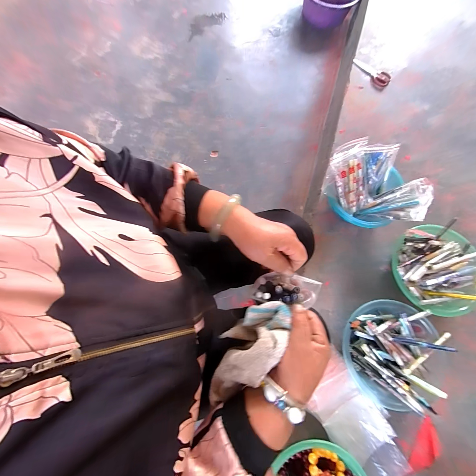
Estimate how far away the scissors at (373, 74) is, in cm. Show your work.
Edges: (352, 61), (390, 80)
True span parallel to the image plane ≈ 15.5 cm
Apparent span = √((390 − 352)² + (80 − 61)²) = 42 px
Focal length ≈ 210 px
Distance from the camera = focal length × true span / apparent span = 210 × 15.5 / 42 = 77.5 cm
